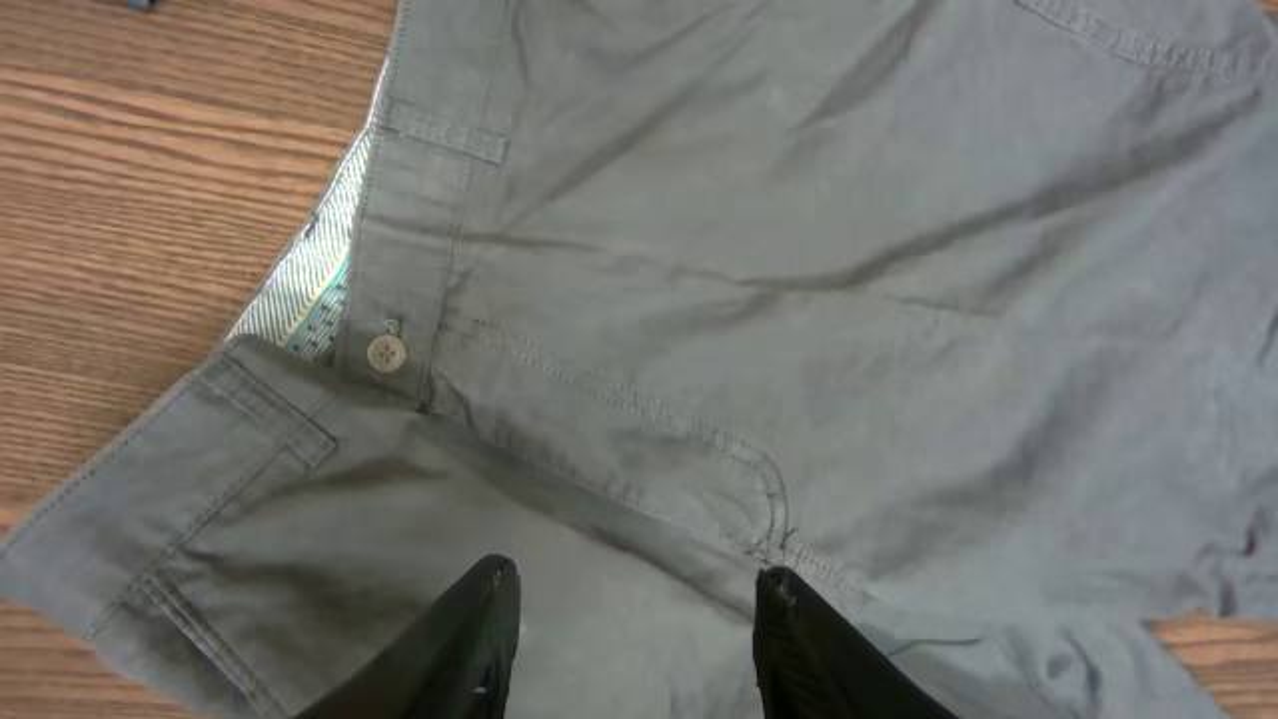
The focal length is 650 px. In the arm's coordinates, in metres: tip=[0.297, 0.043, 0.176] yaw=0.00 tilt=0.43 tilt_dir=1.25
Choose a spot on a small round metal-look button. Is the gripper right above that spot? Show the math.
Small round metal-look button: at (388, 352)
Spot straight below the gripper: (576, 418)
Gap right in the picture ≈ -0.077 m
Gap up in the picture ≈ 0.028 m
Picture right, in the arm's axes = (cos(yaw), sin(yaw)) = (cos(0.00), sin(0.00)) = (1.000, 0.000)
Picture up, in the arm's axes = (-sin(yaw), cos(yaw)) = (0.000, 1.000)
Move = gap right × picture right + gap up × picture up = -0.077 × (1.000, 0.000) + 0.028 × (0.000, 1.000) = (-0.077, 0.028) m
Goal = tip + move = (0.297, 0.043) + (-0.077, 0.028) = (0.220, 0.071) m
Distance to move = √((-0.077)² + 0.028²) = 0.082 m
Lined up (within 0.02 m)? 0.082 ≥ 0.02, so no
